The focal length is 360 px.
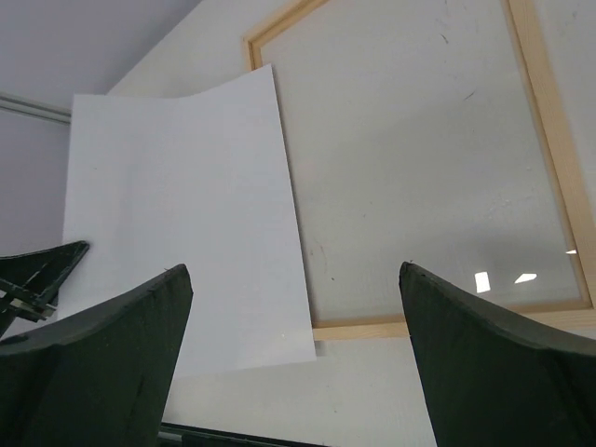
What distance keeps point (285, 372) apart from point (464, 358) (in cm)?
41.9

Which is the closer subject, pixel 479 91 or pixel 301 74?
pixel 479 91

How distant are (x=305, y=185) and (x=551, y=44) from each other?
0.912 feet

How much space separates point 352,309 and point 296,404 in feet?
0.509

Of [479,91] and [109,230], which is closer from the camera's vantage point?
[479,91]

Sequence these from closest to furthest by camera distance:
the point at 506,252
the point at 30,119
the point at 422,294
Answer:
the point at 422,294 < the point at 506,252 < the point at 30,119

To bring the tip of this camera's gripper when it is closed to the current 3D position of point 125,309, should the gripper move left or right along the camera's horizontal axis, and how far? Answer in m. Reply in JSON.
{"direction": "left", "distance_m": 0.044}

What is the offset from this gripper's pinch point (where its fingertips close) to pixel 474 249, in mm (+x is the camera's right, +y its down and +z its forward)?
(166, 2, 190)

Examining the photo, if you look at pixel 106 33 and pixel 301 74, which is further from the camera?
pixel 106 33

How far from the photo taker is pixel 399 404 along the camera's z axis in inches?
14.98

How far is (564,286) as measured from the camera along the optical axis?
29.6 cm

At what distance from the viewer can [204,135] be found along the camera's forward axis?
21.20 inches

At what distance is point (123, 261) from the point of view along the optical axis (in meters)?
0.459

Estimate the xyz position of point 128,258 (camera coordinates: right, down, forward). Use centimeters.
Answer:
(-21.9, 3.8, 46.2)

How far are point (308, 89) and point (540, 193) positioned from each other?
0.289 metres

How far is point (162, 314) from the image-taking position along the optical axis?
115 mm

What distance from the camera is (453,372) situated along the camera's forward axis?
9.9 centimetres

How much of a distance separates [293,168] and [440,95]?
195 millimetres

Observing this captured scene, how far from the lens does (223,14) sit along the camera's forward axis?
1.897 feet

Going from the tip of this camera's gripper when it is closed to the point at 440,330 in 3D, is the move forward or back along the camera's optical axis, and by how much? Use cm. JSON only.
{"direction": "back", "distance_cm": 4.2}

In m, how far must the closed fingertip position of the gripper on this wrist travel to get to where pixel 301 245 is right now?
0.315

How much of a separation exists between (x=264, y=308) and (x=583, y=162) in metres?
0.363

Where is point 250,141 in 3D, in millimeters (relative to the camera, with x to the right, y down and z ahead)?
(-68, -124, 515)

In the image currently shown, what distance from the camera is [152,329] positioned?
4.24 inches

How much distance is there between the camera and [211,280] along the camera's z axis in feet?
1.609

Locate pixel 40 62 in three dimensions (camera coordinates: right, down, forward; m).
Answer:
(-0.513, -0.329, 0.715)

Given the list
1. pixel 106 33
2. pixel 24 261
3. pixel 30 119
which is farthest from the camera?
pixel 30 119
